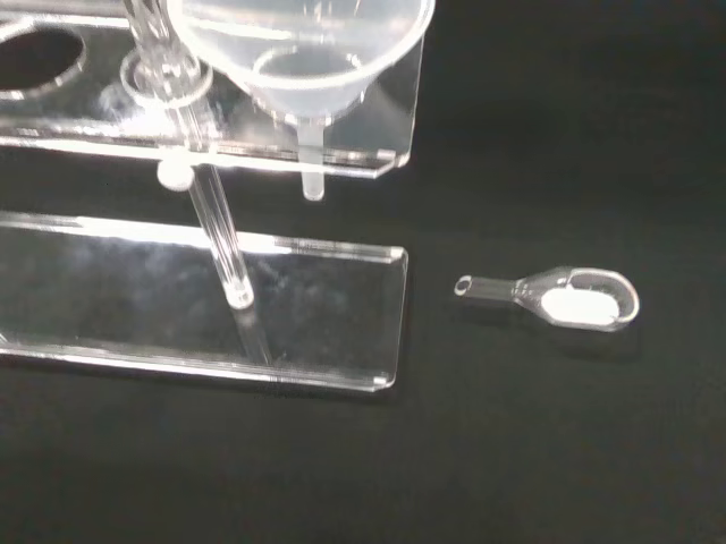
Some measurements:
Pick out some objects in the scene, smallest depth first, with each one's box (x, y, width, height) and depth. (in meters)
clear acrylic rack: [0, 0, 433, 392]; 0.229 m
clear plastic funnel: [167, 0, 267, 165]; 0.268 m

